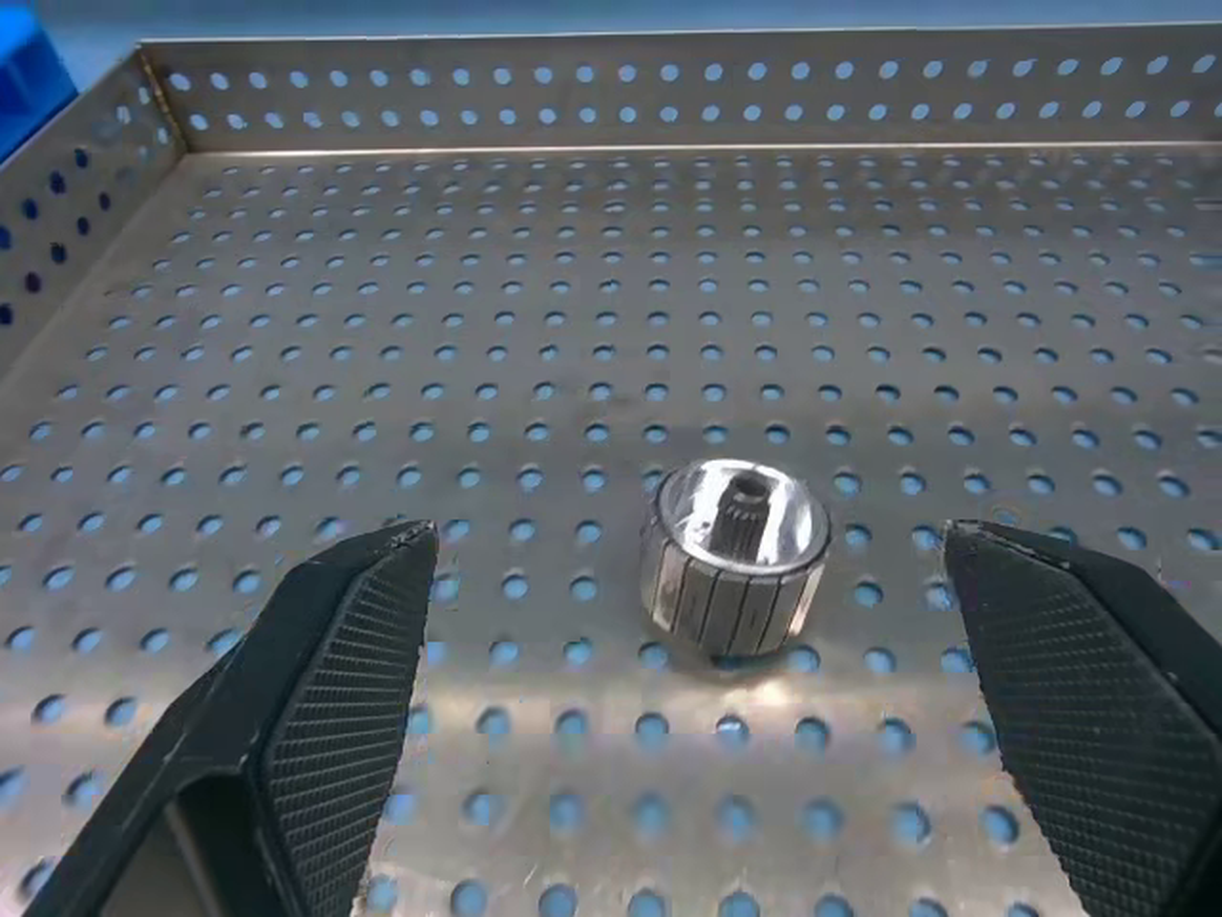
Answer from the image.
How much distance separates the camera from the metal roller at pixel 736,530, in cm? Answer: 17.7
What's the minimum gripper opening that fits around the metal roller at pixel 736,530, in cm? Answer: 4.0
